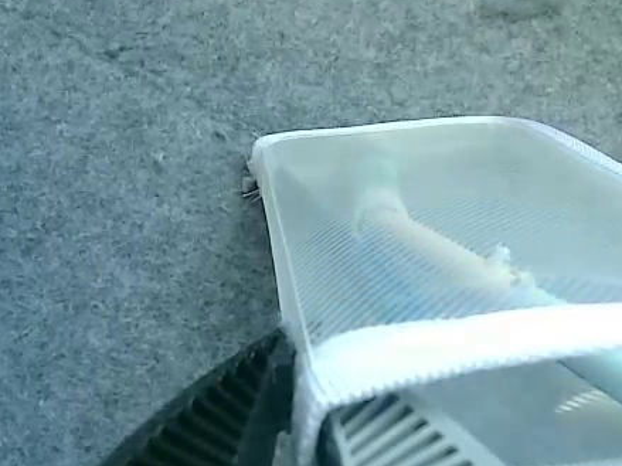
What's the camera's distance to the spot at (182,326)?
1: 159 millimeters 2: 269 millimeters

2

Quick one: depth of the spot at (173,371)?
1: 266 millimeters 2: 142 millimeters

1

What is the depth value of the spot at (70,172)?
1: 1392 millimeters 2: 281 millimeters 3: 816 millimeters 4: 479 millimeters

2

